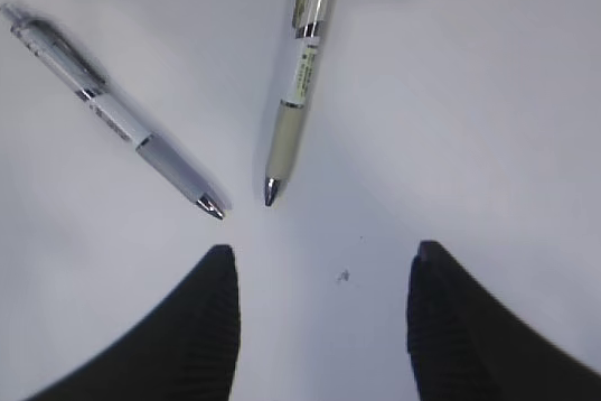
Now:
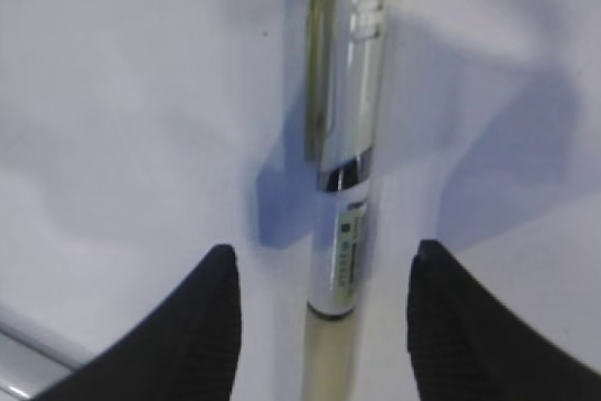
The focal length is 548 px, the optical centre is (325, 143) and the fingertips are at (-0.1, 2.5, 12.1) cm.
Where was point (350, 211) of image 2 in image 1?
[308, 48]
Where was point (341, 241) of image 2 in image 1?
[301, 63]
